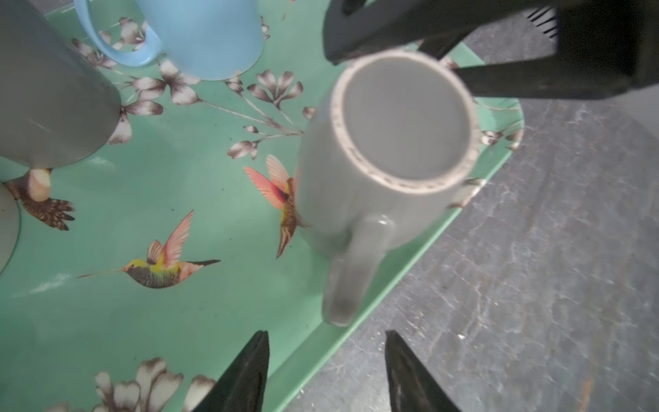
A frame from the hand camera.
Compute the lateral displacement of the light blue mug near (210,35) from the center of the fingertips. Answer: Left: 79mm
What advance is still needed to bring the fingertips level with the light blue mug near (210,35)? Answer: 135mm
